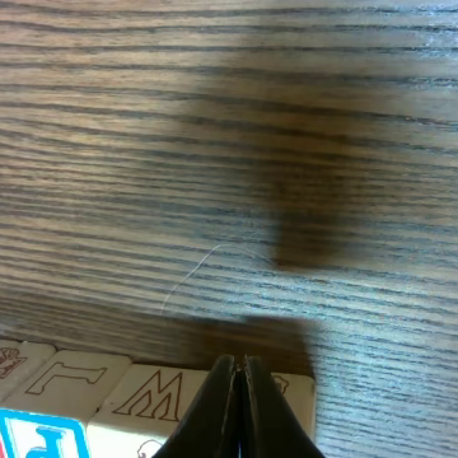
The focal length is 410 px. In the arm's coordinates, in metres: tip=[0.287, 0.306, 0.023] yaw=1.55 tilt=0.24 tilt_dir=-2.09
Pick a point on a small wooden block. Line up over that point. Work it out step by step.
Small wooden block: at (45, 414)
Going straight down, the gripper lands at: (260, 312)
Error right in the image ≈ -0.057 m
Error up in the image ≈ -0.024 m
Image right, in the arm's axes = (cos(yaw), sin(yaw)) = (cos(1.55), sin(1.55)) = (0.021, 1.000)
Image up, in the arm's axes = (-sin(yaw), cos(yaw)) = (-1.000, 0.021)
Move = error right * image right + error up * image up = -0.057 * (0.021, 1.000) + (-0.024) * (-1.000, 0.021) = (0.023, -0.058) m
New position = tip + move = (0.287, 0.306) + (0.023, -0.058) = (0.310, 0.248) m
Distance to move = sqrt(0.023^2 + (-0.058)^2) = 0.062 m
Already lined up (within 0.02 m)? 0.062 >= 0.02, so no
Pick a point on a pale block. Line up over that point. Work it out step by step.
Pale block: at (132, 425)
Going straight down, the gripper lands at: (260, 312)
Error right in the image ≈ -0.030 m
Error up in the image ≈ -0.024 m
Image right, in the arm's axes = (cos(yaw), sin(yaw)) = (cos(1.55), sin(1.55)) = (0.021, 1.000)
Image up, in the arm's axes = (-sin(yaw), cos(yaw)) = (-1.000, 0.021)
Move = error right * image right + error up * image up = -0.030 * (0.021, 1.000) + (-0.024) * (-1.000, 0.021) = (0.023, -0.031) m
New position = tip + move = (0.287, 0.306) + (0.023, -0.031) = (0.310, 0.275) m
Distance to move = sqrt(0.023^2 + (-0.031)^2) = 0.039 m
Already lined up (within 0.02 m)? 0.039 >= 0.02, so no
